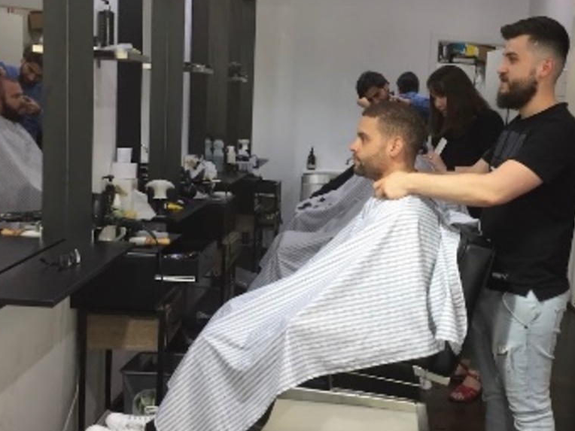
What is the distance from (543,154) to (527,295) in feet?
1.28

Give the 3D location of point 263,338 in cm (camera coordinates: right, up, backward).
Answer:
(-6, -32, -193)

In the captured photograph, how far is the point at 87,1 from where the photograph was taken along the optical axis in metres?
2.35

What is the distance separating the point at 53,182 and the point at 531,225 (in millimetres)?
1424

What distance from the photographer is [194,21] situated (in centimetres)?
433

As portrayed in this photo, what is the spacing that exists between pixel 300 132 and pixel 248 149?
1.03 metres

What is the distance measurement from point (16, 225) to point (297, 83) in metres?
4.78

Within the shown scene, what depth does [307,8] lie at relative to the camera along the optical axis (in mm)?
6611

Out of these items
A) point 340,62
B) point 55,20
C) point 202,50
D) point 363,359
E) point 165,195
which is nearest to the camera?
point 363,359

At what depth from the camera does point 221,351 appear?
6.36ft

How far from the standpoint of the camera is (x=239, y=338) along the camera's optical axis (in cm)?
197

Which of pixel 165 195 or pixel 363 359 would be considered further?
pixel 165 195

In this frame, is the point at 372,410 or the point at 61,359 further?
the point at 61,359

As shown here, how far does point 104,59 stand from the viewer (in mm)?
2765

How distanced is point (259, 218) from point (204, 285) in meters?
1.84

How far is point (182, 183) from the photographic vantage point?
3681 mm

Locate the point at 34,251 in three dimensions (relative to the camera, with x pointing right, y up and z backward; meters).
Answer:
(-0.71, -0.10, -2.08)

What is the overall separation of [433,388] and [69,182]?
6.54 ft

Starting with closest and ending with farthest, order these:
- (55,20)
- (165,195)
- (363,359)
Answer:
(363,359) < (55,20) < (165,195)

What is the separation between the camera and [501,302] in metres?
2.07

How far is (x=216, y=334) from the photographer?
6.46 ft

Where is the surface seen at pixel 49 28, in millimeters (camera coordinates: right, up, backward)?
(-715, 563, -2228)

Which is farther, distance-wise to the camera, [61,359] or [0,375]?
[61,359]
